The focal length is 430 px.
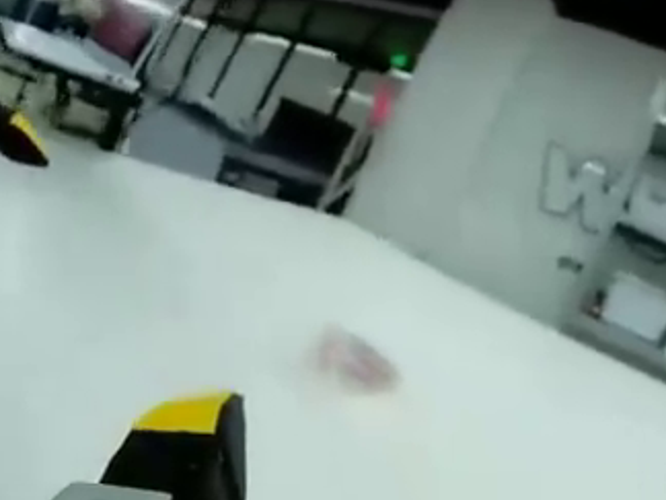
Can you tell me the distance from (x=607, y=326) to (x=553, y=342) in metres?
1.38

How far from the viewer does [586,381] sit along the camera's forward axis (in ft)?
2.12

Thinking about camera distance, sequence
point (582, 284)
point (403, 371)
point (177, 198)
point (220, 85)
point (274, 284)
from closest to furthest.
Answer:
point (403, 371)
point (274, 284)
point (177, 198)
point (582, 284)
point (220, 85)

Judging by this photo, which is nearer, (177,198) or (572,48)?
(177,198)

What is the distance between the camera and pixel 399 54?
375.7 cm

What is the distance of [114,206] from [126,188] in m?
0.11

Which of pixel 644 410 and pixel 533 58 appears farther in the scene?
pixel 533 58

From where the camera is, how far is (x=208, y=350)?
0.34 metres

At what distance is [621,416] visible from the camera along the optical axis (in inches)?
20.28

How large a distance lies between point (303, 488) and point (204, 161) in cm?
235.3

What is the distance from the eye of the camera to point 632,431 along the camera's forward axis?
0.47 m

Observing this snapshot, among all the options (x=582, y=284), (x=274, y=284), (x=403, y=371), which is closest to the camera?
(x=403, y=371)

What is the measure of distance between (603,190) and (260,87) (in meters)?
3.81

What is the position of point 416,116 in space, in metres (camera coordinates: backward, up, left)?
(-2.923, 0.937, -0.565)

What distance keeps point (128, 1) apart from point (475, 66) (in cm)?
256.2

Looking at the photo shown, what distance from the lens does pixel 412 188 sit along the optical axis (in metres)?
2.91

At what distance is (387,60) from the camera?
3.83m

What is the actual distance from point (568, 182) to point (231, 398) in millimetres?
2855

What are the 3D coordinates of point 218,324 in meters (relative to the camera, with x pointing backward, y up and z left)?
(-0.390, -0.068, 0.107)

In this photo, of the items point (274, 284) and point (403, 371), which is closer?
point (403, 371)

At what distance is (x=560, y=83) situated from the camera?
99.18 inches

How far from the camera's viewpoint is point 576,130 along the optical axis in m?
2.46

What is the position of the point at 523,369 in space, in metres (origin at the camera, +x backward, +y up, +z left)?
(-0.608, -0.191, -0.281)
